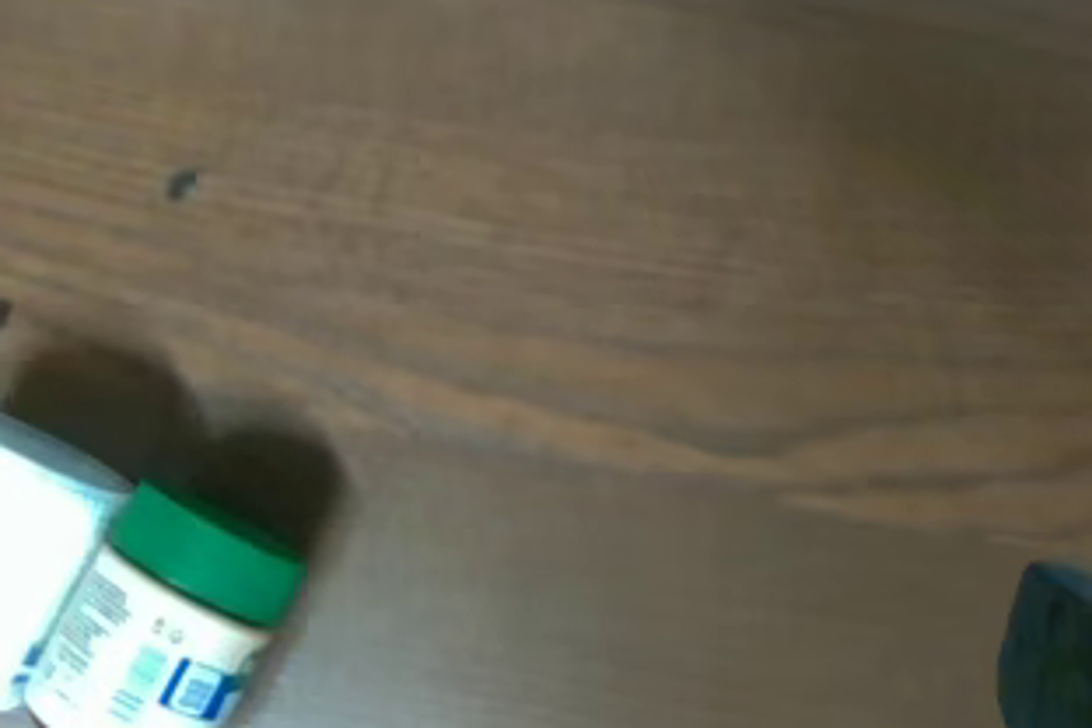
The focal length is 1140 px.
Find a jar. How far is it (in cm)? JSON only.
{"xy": [159, 635], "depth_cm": 36.5}
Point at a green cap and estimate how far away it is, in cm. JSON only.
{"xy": [204, 554], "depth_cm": 37.2}
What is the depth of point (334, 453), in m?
0.441
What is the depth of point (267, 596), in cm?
38.1
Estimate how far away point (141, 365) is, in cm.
45.6
